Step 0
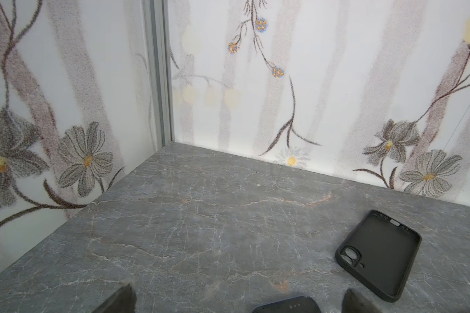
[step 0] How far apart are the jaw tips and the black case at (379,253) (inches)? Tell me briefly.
Something like 10.7 inches.
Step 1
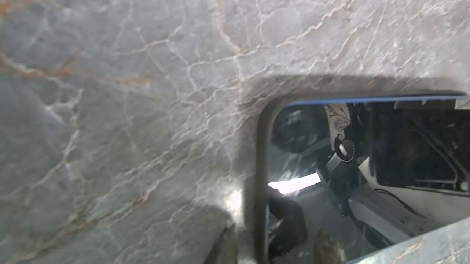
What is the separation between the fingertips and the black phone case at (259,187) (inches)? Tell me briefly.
About 0.7 inches.
